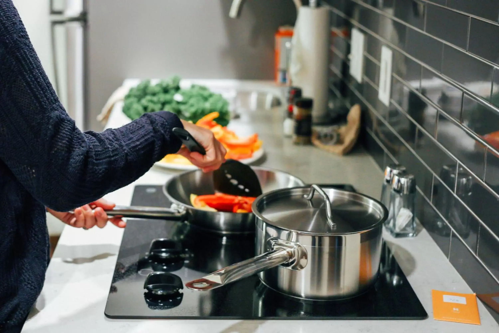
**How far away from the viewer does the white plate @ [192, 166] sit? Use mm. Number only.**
1959

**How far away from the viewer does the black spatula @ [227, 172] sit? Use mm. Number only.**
1718

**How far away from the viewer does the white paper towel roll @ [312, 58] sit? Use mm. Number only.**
2342

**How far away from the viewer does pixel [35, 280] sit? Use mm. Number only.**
1389

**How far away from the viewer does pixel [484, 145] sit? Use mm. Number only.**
1428

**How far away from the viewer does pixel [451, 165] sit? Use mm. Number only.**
1547

